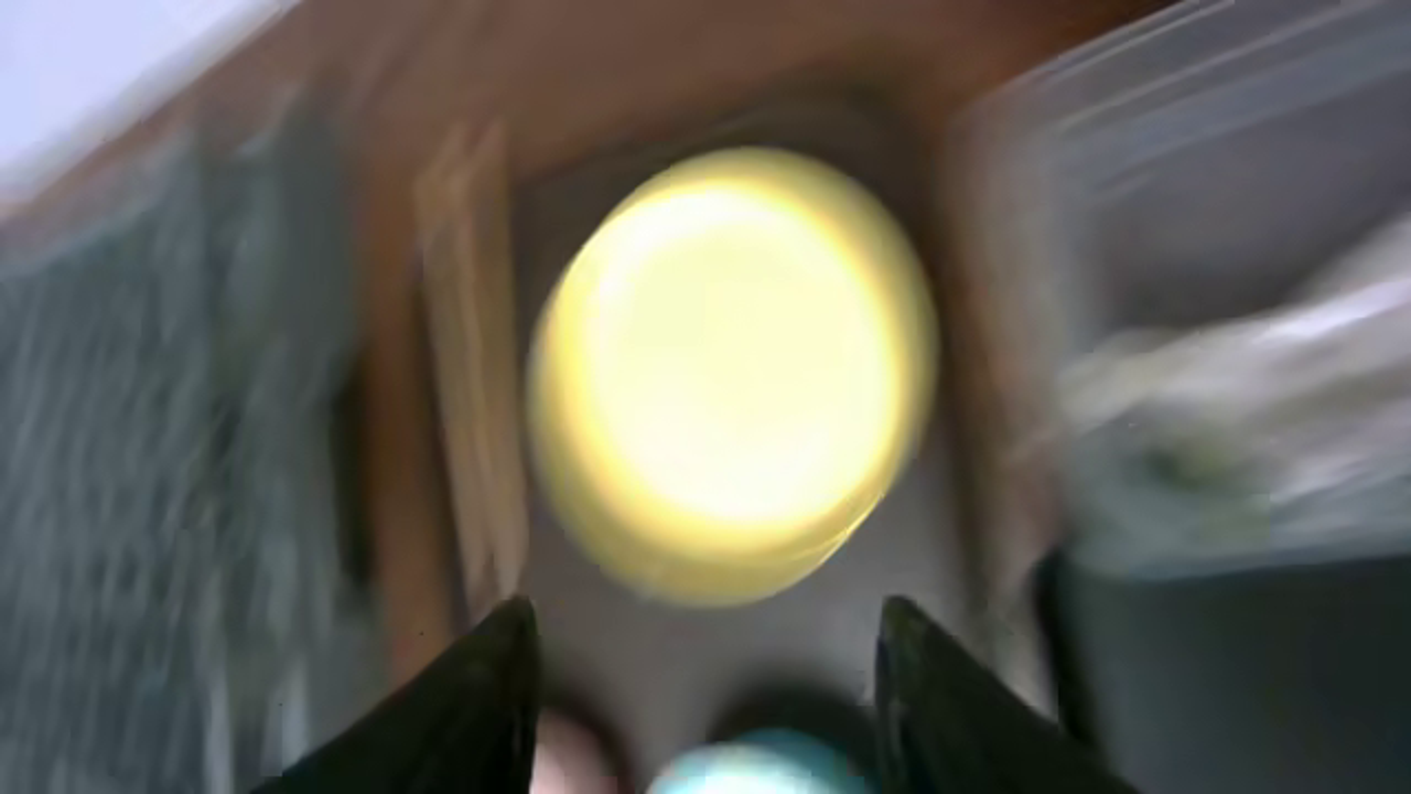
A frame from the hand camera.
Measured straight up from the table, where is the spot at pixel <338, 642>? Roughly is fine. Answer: It's 3 cm up.
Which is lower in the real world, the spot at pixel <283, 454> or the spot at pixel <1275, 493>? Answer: It's the spot at pixel <1275, 493>.
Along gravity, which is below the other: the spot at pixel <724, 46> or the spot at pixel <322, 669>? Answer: The spot at pixel <724, 46> is lower.
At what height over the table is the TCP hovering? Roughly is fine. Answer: I'd estimate 22 cm.
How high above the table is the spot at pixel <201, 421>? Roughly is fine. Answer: It's 7 cm up.
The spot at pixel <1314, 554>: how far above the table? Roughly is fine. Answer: It's 0 cm up.
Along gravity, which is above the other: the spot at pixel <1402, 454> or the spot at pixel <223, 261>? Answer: It's the spot at pixel <223, 261>.
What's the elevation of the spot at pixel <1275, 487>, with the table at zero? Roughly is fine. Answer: It's 2 cm up.
